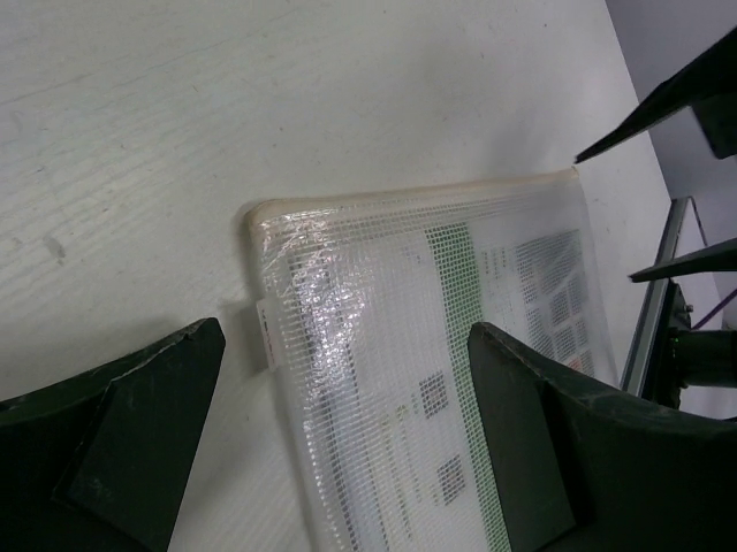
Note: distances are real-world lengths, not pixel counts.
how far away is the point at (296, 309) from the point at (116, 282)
The direct distance between the point at (116, 282) and the point at (296, 309) works out to 66 mm.
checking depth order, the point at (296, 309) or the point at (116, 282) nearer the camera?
Between the point at (116, 282) and the point at (296, 309), the nearer to the camera turns out to be the point at (116, 282).
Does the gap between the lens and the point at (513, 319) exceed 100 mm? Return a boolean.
True
